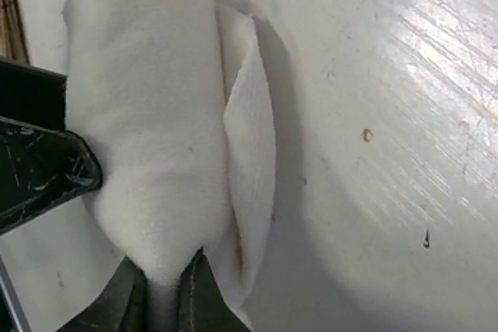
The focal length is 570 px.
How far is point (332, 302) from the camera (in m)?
0.144
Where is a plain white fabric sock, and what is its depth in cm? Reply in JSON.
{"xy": [166, 86], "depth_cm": 13.9}
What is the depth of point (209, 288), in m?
0.113
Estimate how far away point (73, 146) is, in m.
0.132
